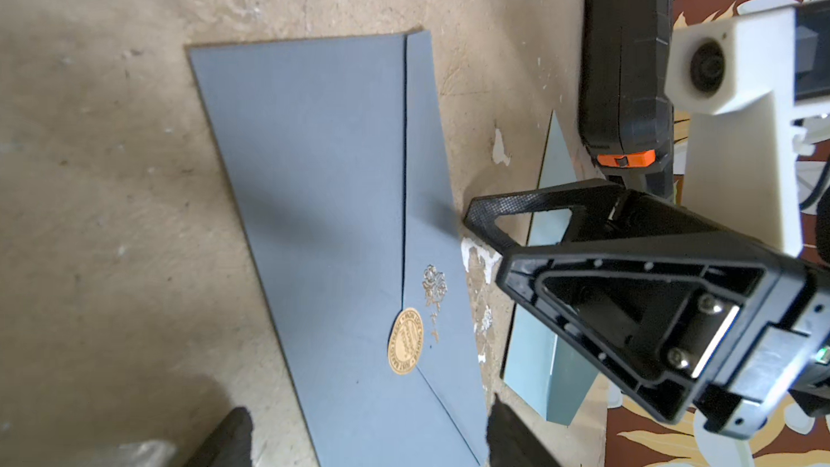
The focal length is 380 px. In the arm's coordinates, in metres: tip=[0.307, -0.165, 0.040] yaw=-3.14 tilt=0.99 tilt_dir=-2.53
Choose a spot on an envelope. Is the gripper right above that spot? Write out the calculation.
Envelope: pixel (325, 121)
Going straight down, the gripper lands at: (300, 394)
Offset right in the picture ≈ 0.008 m
Offset up in the picture ≈ 0.080 m
Picture right, in the arm's axes = (cos(yaw), sin(yaw)) = (cos(-3.14), sin(-3.14)) = (-1.000, -0.002)
Picture up, in the arm's axes = (-sin(yaw), cos(yaw)) = (0.002, -1.000)
Move = offset right × picture right + offset up × picture up = 0.008 × (-1.000, -0.002) + 0.080 × (0.002, -1.000) = (-0.008, -0.080) m
Goal = tip + move = (0.307, -0.165) + (-0.008, -0.080) = (0.299, -0.245) m
Length of the move = √((-0.008)² + (-0.080)²) = 0.080 m
Lined up (within 0.02 m)? 0.080 ≥ 0.02, so no
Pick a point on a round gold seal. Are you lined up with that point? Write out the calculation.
Round gold seal: pixel (407, 333)
Going straight down, the gripper lands at: (300, 394)
Offset right in the picture ≈ 0.056 m
Offset up in the picture ≈ 0.006 m
Picture right, in the arm's axes = (cos(yaw), sin(yaw)) = (cos(-3.14), sin(-3.14)) = (-1.000, -0.002)
Picture up, in the arm's axes = (-sin(yaw), cos(yaw)) = (0.002, -1.000)
Move = offset right × picture right + offset up × picture up = 0.056 × (-1.000, -0.002) + 0.006 × (0.002, -1.000) = (-0.056, -0.006) m
Goal = tip + move = (0.307, -0.165) + (-0.056, -0.006) = (0.251, -0.171) m
Length of the move = √((-0.056)² + (-0.006)²) = 0.056 m
Lined up (within 0.02 m)? 0.056 ≥ 0.02, so no
